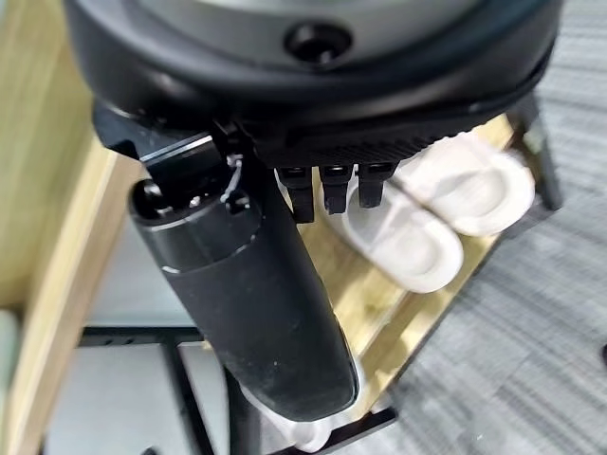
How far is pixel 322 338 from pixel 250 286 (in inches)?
1.21

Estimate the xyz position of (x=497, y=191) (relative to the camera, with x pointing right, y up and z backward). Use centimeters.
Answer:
(19.2, 4.3, -28.4)

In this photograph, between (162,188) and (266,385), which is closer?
(162,188)

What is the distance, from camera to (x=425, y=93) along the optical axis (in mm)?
45

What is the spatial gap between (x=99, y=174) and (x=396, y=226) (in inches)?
11.12

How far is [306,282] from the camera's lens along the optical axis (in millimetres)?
72

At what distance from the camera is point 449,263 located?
29.9 centimetres

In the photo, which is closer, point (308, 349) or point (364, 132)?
point (364, 132)

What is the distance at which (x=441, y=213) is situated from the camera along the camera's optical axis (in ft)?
1.019

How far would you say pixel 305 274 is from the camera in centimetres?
7.2

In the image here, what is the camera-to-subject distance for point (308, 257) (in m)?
0.078

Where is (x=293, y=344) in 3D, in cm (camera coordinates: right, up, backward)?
(-0.2, -2.9, -7.5)

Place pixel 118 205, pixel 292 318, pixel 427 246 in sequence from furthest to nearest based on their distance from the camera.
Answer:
pixel 427 246 > pixel 118 205 > pixel 292 318

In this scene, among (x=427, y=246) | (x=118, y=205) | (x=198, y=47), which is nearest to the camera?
(x=198, y=47)

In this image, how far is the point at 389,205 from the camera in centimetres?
33.9

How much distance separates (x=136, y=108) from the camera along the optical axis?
51 mm

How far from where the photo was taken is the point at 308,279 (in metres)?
0.073

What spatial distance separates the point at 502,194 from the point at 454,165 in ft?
0.175

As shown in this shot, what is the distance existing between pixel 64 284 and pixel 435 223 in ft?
1.083

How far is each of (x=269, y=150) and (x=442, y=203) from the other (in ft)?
0.966

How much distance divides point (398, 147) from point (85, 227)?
0.197m

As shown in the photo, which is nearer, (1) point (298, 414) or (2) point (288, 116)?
(2) point (288, 116)

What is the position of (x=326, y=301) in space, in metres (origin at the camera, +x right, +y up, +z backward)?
(0.007, -0.019, -0.082)
